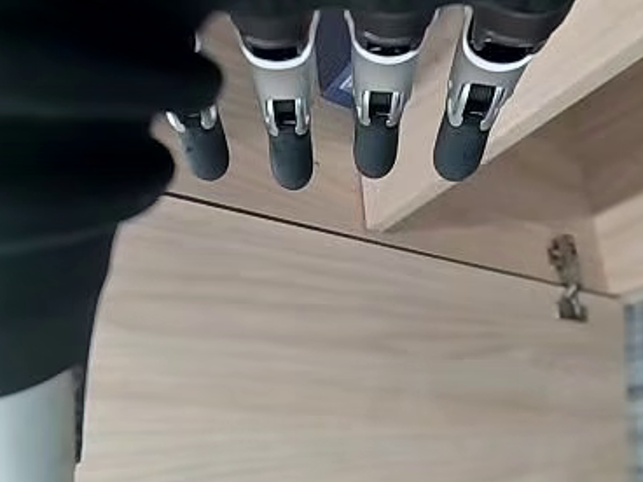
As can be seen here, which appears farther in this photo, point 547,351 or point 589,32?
point 547,351

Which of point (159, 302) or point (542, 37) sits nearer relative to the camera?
point (542, 37)

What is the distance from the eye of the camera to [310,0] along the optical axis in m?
0.073

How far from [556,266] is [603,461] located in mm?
249

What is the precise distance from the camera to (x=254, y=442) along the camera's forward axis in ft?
1.311

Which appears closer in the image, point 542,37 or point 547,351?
point 542,37

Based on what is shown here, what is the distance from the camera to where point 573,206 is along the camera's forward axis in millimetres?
684

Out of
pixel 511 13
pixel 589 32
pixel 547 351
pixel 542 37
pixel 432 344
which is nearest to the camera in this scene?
pixel 511 13

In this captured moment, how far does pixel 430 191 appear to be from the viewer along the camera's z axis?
1.507ft

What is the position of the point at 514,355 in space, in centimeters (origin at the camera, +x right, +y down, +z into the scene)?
(19.9, 12.0, 58.9)

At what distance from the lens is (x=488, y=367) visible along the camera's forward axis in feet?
1.849

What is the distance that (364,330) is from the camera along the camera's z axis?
0.473 metres

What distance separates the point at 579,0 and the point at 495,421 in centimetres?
38.1

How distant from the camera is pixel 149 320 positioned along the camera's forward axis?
36.2 centimetres

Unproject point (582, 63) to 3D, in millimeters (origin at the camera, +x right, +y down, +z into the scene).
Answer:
(154, -104, 362)

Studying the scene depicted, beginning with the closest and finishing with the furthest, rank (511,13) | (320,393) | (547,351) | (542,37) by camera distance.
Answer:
(511,13)
(542,37)
(320,393)
(547,351)

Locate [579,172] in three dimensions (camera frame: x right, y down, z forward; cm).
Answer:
(30.0, -7.8, 69.8)

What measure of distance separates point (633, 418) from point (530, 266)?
27.4cm

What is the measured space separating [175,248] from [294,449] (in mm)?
183

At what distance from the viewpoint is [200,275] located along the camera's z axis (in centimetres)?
38.8

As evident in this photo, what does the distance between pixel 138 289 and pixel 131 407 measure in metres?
0.080

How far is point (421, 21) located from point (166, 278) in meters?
0.291

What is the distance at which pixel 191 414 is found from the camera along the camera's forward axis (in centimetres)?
37.2
